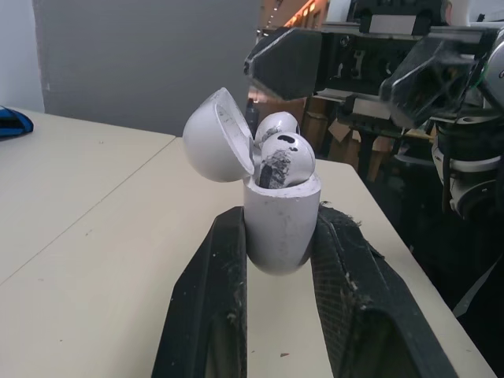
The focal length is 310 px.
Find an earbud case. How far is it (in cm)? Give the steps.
Position in the image: (280, 216)
Edge pixels: (209, 98), (307, 255)
Size in pixels = sqrt((307 - 209)^2 + (255 - 98)^2) = 185 px
True size ≈ 4.8 cm
Distance = focal length * true size / size in pixels = 310 * 4.8 / 185 = 8.0 cm
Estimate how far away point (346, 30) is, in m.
0.144
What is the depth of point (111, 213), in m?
0.343
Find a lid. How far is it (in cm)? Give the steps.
Position in the image: (217, 135)
Edge pixels: (201, 104), (235, 180)
Size in pixels = sqrt((235 - 201)^2 + (180 - 104)^2) = 83 px
True size ≈ 2.0 cm
Distance = focal length * true size / size in pixels = 310 * 2.0 / 83 = 7.5 cm
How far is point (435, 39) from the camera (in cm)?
10.9
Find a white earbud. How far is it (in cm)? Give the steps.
Position in the image: (287, 157)
Edge pixels: (286, 132), (286, 187)
Size in pixels = 187 - 132 = 55 px
True size ≈ 1.4 cm
Distance = focal length * true size / size in pixels = 310 * 1.4 / 55 = 7.9 cm
